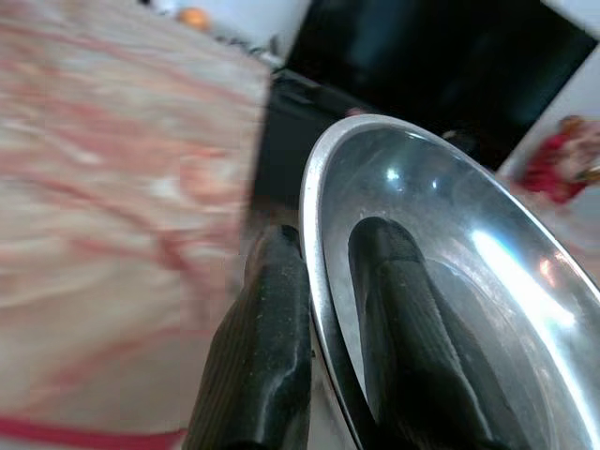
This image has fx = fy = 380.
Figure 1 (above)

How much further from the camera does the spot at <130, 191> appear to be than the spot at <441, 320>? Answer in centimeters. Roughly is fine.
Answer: 21
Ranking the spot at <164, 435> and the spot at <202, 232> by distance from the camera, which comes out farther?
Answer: spot at <202, 232>
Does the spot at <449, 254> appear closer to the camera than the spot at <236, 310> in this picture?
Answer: no
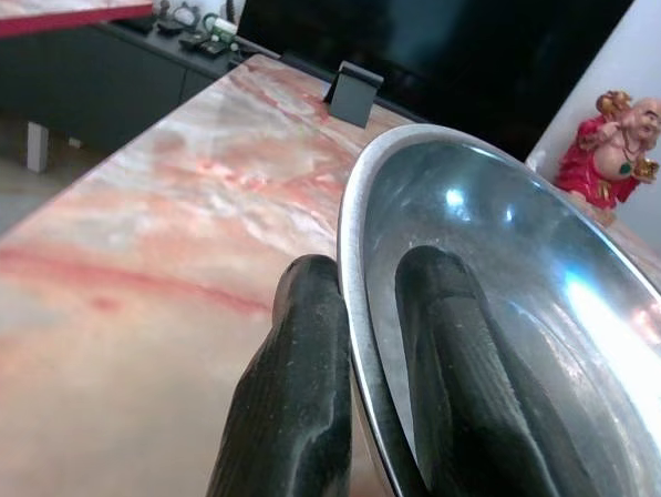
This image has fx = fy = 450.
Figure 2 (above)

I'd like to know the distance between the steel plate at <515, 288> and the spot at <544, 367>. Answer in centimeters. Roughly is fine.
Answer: 3
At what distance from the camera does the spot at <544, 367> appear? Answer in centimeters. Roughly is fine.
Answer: 17
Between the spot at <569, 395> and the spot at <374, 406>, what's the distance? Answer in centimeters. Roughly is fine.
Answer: 13
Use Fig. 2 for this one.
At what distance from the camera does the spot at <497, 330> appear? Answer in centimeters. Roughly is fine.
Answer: 7
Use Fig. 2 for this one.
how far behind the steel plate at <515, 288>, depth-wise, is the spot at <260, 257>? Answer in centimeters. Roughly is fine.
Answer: 12
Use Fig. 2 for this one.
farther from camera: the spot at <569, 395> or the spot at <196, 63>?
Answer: spot at <196, 63>
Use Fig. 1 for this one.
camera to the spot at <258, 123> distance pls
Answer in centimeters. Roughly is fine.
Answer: 51
